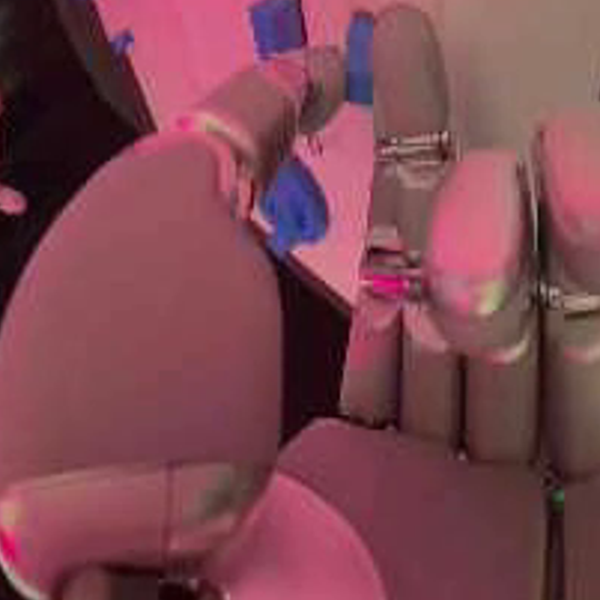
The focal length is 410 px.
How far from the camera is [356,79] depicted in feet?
0.404

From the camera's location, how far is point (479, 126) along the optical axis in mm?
125

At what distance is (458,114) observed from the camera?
0.420ft

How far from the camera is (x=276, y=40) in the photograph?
0.136 meters

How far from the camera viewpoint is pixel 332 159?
0.203 meters

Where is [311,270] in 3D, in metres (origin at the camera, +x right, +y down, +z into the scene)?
(0.010, -0.020, 0.341)

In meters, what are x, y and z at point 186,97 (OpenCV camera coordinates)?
(-0.093, -0.127, 0.297)

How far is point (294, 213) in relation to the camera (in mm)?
250

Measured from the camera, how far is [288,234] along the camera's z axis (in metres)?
0.273

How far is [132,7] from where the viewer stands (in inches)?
10.47

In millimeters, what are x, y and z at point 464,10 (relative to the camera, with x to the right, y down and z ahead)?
(50, -69, 101)

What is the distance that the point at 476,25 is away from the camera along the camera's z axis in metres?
0.102
